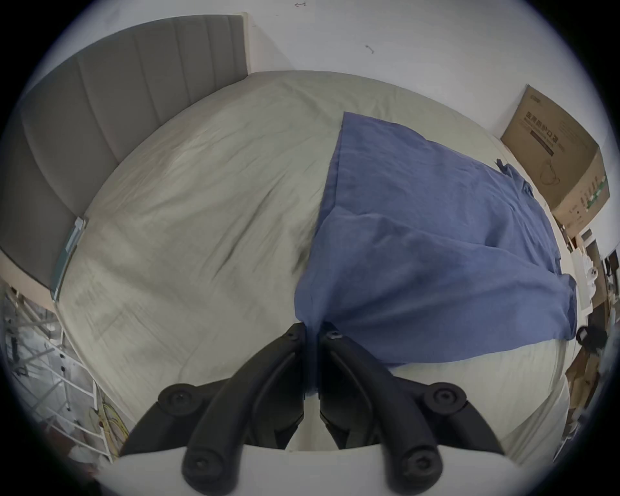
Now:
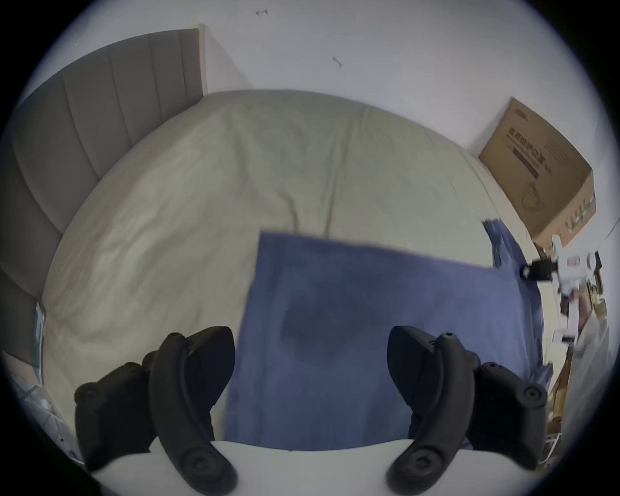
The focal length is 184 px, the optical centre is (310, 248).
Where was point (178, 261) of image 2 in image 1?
[273, 145]
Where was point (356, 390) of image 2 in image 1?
[428, 229]
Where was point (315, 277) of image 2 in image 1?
[383, 159]
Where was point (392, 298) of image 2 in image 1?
[438, 182]
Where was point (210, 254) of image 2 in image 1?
[301, 142]
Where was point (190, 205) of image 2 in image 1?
[275, 122]
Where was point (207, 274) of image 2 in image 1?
[301, 150]
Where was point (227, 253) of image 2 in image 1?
[316, 142]
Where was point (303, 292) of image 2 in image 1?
[377, 164]
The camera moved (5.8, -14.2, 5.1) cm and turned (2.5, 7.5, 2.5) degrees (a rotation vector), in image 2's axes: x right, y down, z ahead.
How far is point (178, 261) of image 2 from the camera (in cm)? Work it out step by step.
Same point in image 1: (273, 145)
Lens distortion: too large to triangulate
Depth ≈ 16.7 cm
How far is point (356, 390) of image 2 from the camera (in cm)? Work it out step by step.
Same point in image 1: (428, 229)
Lens distortion: too large to triangulate
Depth ≈ 12.7 cm
